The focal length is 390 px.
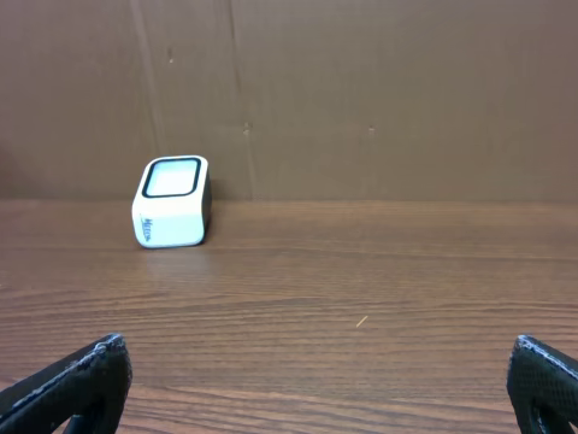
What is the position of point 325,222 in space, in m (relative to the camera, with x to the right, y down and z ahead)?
(0.056, 0.008, 0.578)

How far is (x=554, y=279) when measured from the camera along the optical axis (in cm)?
41.5

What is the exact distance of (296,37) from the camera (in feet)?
1.805

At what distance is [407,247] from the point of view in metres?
0.494

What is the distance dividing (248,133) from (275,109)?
5.9 centimetres

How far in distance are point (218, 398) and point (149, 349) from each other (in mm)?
94

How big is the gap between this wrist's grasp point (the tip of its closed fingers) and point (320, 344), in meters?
0.273

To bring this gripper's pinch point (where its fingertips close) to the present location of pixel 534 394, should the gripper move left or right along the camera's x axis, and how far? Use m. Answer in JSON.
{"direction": "right", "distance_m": 0.046}

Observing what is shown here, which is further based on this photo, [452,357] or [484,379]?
[452,357]

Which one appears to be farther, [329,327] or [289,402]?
[329,327]

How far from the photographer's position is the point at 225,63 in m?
0.582

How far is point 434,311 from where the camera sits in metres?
0.383

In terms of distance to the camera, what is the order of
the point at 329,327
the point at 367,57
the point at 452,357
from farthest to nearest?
1. the point at 367,57
2. the point at 329,327
3. the point at 452,357

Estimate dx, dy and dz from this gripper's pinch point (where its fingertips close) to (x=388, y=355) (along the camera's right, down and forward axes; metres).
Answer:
(0.081, 0.087, 0.243)

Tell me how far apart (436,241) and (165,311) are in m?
0.342

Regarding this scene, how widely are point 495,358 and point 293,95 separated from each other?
0.438 meters

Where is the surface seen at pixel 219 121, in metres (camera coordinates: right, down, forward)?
(-0.108, -0.151, 0.624)

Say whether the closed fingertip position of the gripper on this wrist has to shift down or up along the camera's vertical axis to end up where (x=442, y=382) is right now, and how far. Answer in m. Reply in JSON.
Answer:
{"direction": "down", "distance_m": 0.099}

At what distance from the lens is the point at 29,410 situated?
0.067 meters

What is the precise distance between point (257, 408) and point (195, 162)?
37.5cm

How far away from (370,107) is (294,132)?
0.122 m

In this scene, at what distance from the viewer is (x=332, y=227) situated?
56.0cm

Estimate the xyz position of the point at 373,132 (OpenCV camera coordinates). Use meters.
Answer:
(0.131, -0.131, 0.592)

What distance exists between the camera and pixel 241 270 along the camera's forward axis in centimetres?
47.4

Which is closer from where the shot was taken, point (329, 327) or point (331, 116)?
point (329, 327)

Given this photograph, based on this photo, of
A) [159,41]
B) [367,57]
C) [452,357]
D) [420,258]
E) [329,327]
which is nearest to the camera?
[452,357]

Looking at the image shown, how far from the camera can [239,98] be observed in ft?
1.977
